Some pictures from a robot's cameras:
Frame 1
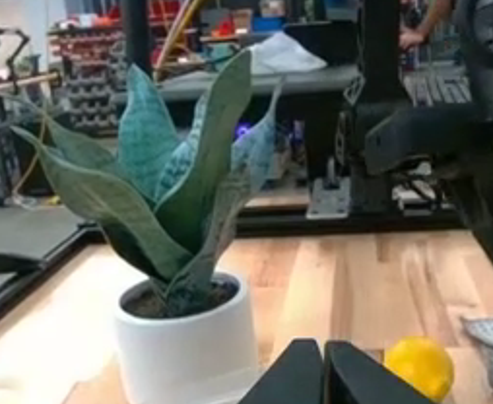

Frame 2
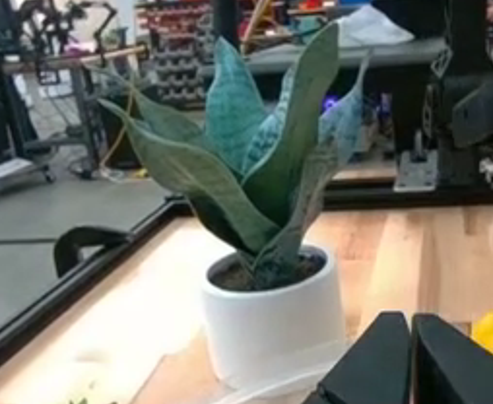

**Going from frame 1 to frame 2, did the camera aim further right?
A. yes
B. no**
B.

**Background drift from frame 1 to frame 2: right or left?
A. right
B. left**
A.

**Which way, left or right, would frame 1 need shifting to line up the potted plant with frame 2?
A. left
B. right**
B.

